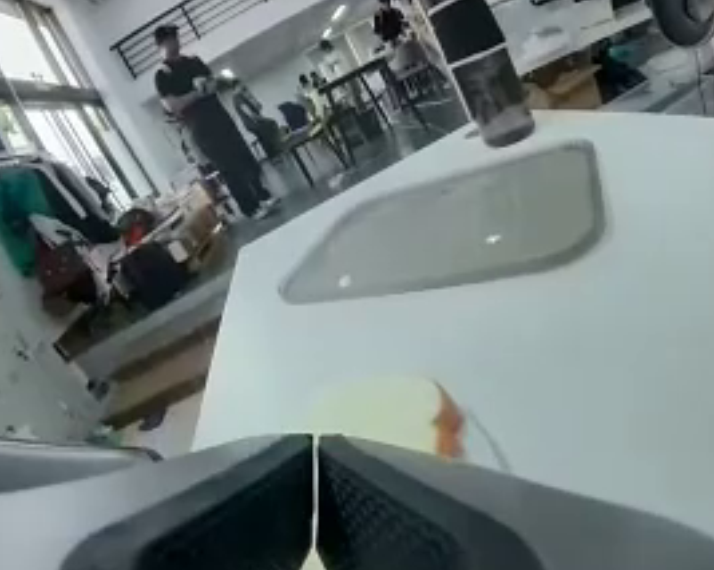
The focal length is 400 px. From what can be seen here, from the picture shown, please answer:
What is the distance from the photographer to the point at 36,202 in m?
2.368

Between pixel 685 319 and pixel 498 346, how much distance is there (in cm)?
11.4

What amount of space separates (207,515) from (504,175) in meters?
0.489

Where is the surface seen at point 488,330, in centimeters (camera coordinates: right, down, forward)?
(9.2, 3.3, 28.1)

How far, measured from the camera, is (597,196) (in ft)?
1.088

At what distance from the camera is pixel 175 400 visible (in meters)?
1.980

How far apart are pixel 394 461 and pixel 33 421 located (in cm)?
231.5

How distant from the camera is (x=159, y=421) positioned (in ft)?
6.277

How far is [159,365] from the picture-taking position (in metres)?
2.218

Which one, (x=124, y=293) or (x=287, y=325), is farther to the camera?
(x=124, y=293)

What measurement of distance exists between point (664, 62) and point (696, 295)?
2.926 meters

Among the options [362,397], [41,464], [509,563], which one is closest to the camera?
[509,563]

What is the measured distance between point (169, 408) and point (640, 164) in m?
2.192

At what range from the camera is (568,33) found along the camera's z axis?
1.635m

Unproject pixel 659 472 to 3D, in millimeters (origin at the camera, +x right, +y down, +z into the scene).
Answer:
(131, 83, 149)

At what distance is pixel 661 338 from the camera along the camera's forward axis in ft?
0.657

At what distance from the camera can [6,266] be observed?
225.3cm

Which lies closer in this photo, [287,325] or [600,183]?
[600,183]

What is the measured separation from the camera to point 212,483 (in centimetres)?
7.8

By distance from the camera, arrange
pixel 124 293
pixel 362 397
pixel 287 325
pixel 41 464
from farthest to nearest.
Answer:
pixel 124 293 → pixel 287 325 → pixel 362 397 → pixel 41 464

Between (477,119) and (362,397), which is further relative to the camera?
(477,119)

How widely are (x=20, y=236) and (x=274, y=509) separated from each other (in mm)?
3294

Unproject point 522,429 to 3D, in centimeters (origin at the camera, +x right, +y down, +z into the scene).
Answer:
(8.8, 7.7, 20.5)
